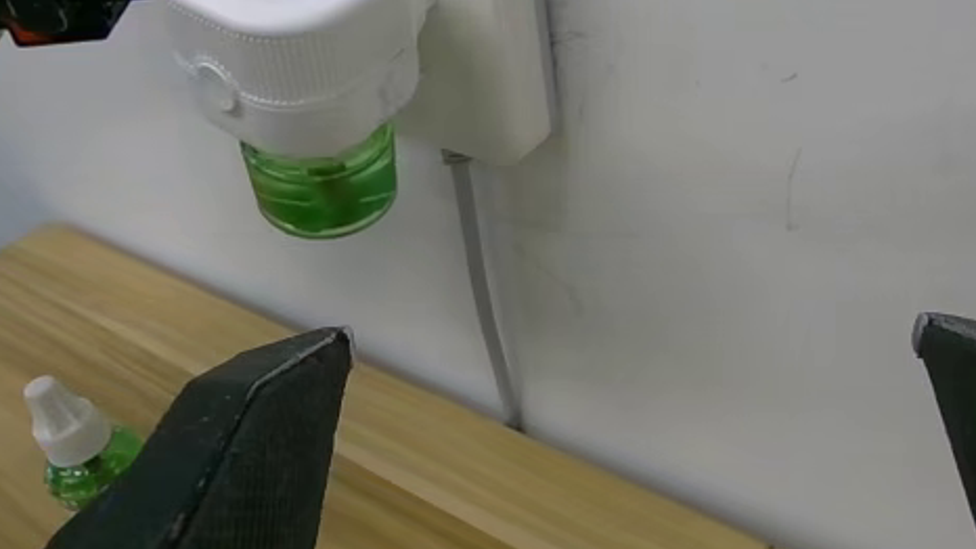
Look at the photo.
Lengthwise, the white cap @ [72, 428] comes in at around 42 millimeters.
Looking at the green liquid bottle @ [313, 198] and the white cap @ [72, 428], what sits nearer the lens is the green liquid bottle.
